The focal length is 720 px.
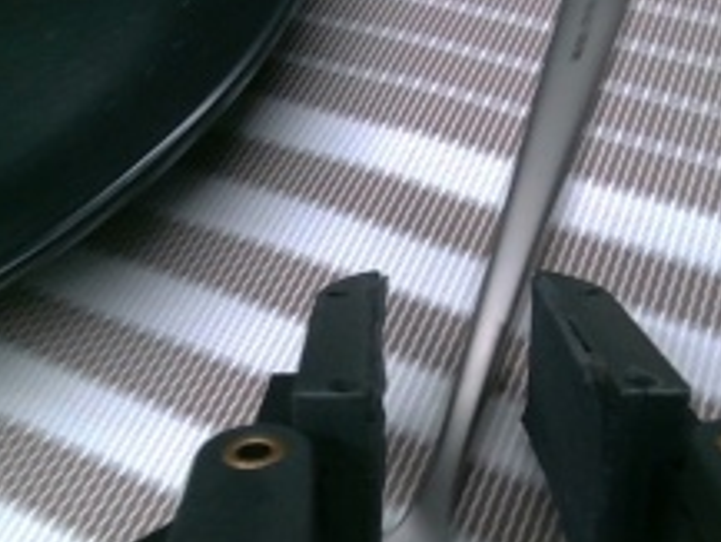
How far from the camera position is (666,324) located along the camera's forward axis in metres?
0.116

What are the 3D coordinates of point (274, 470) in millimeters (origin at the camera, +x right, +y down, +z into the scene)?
(-7, 17, 63)

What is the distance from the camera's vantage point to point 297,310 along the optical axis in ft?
0.414

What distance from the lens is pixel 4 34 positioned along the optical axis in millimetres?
161

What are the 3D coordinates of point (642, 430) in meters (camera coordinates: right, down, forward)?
(0.028, 0.016, 0.069)

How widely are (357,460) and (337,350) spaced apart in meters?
0.012

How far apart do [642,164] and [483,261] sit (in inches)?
1.42

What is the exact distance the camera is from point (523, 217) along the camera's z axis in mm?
125

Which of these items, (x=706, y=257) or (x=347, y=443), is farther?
(x=706, y=257)

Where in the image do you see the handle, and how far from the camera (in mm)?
[543, 154], 132 mm

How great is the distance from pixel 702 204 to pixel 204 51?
9.5cm

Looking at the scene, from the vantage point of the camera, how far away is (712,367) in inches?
4.37

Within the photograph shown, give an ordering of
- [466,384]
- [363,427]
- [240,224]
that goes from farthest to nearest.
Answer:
1. [240,224]
2. [466,384]
3. [363,427]

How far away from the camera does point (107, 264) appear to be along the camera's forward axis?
0.137m

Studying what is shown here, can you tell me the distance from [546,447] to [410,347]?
0.098ft

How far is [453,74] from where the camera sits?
0.149 metres

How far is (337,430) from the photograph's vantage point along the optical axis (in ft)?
0.223

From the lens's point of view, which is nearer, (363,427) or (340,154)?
(363,427)
